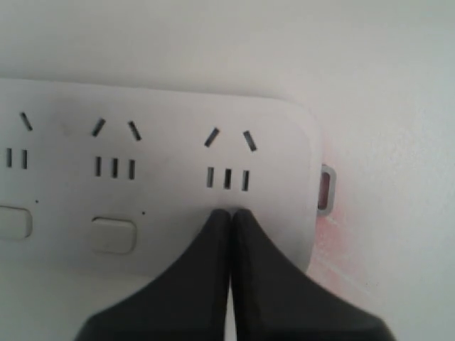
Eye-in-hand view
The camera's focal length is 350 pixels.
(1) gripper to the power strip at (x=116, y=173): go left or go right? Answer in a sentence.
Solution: The side of the gripper that the power strip at (x=116, y=173) is on is the left.
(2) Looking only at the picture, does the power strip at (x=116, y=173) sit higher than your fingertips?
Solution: Yes.
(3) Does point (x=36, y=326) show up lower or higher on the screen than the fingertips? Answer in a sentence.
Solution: In the picture, point (x=36, y=326) appears lower than the fingertips.
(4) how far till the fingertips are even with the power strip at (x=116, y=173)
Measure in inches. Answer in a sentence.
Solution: Depth-wise, along the approach, the power strip at (x=116, y=173) lies in front of the fingers by 0.8 in.
